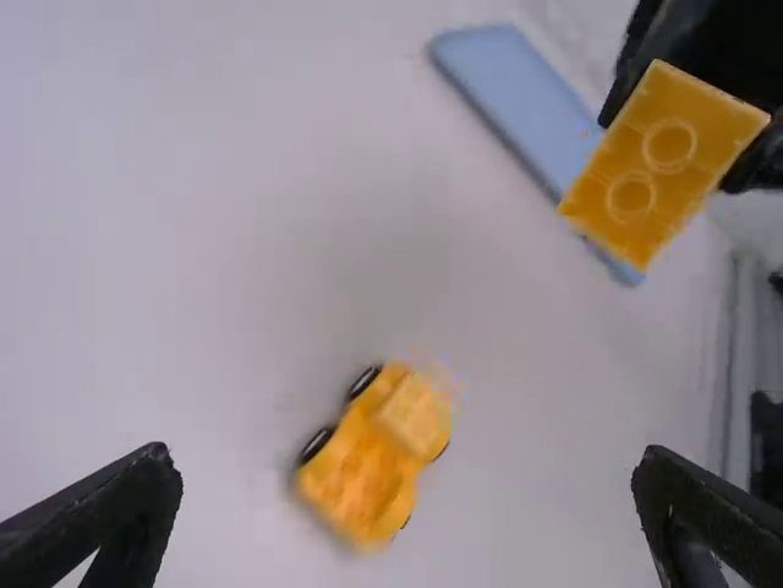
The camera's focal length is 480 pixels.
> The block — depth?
about 0.121 meters
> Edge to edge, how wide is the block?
about 0.030 meters
